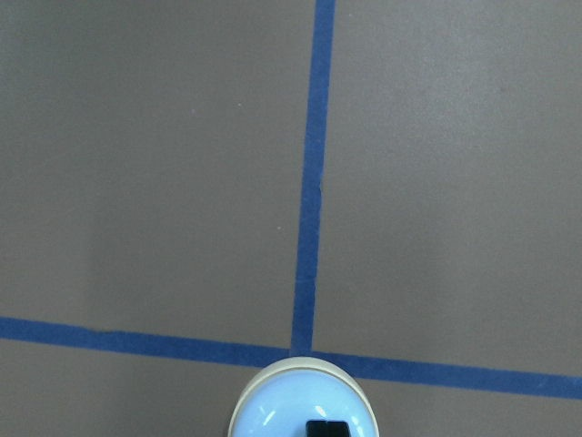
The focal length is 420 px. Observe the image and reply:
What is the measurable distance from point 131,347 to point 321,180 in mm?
120

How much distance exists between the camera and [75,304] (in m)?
0.20

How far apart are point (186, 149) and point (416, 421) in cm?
16.8

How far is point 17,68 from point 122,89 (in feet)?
0.19

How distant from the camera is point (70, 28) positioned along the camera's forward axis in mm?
219

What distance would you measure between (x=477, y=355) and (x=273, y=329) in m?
0.10

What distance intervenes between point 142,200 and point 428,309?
0.15 metres

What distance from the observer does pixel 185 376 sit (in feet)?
0.64

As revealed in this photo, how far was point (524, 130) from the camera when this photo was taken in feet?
0.67

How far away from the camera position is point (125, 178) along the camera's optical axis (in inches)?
8.22

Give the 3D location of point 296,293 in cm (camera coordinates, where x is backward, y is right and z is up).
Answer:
(-19.9, 0.2, -3.6)

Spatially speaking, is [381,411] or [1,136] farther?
[1,136]

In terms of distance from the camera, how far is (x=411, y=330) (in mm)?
195

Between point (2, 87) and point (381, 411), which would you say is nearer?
point (381, 411)

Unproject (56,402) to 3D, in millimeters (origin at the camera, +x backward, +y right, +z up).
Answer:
(-197, -111, -88)

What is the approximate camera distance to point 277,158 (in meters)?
0.21

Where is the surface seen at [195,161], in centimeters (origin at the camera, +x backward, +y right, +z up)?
(-20.9, -4.7, 2.7)

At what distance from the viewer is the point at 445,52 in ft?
0.69

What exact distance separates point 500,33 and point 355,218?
120 millimetres

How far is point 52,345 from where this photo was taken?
0.20 meters
